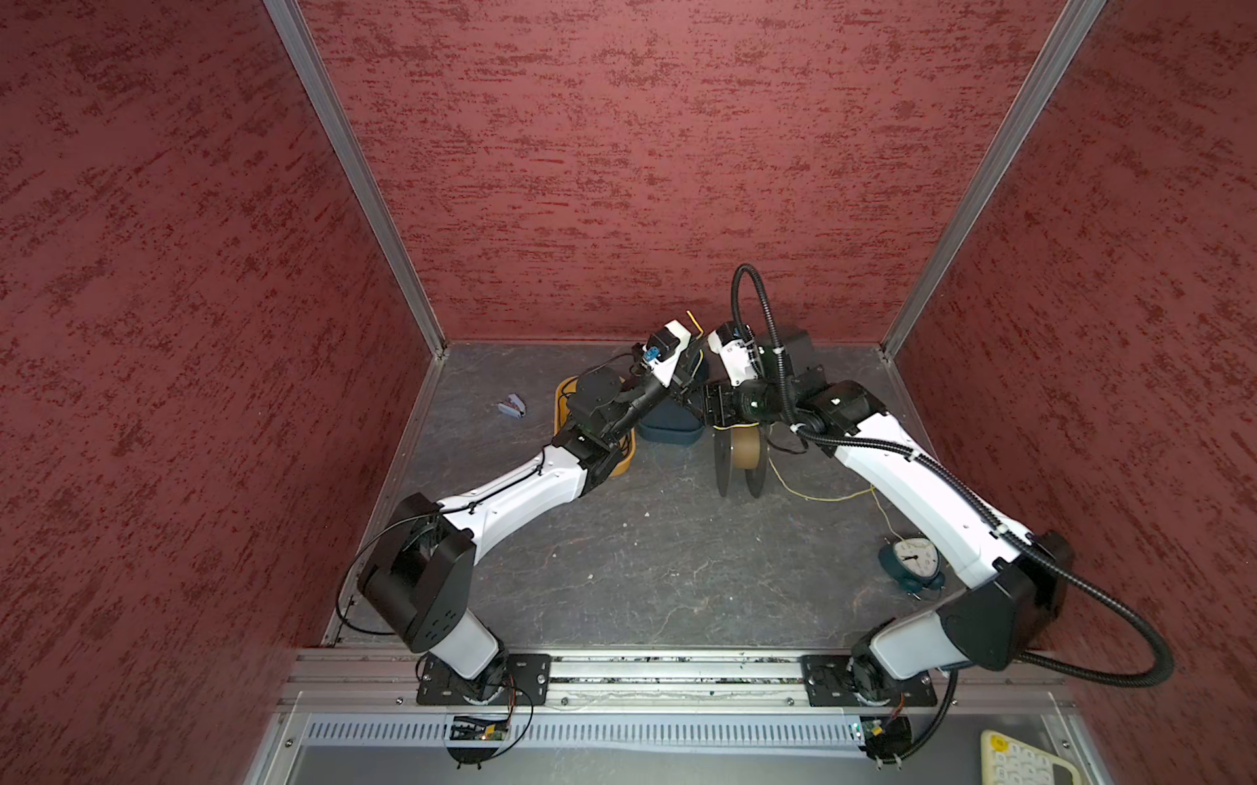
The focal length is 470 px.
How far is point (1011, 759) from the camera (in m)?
0.677
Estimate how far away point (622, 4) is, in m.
0.708
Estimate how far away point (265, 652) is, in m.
0.714
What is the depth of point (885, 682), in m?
0.653
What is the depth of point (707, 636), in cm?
80.6
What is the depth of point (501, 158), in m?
0.895
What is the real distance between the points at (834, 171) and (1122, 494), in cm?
68.9
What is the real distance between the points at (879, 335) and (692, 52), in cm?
84.0
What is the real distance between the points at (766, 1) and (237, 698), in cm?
126.6
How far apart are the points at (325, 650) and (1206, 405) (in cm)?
135.1
